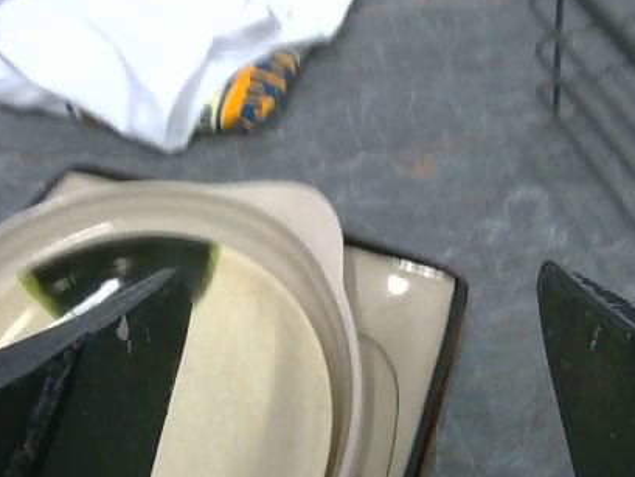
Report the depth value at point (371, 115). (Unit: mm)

342 millimeters

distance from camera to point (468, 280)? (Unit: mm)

278 millimeters

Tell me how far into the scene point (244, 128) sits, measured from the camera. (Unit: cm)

34.1 centimeters

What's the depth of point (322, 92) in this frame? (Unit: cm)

35.6 centimeters

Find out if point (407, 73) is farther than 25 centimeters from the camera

yes

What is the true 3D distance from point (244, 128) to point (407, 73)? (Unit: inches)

4.1 inches

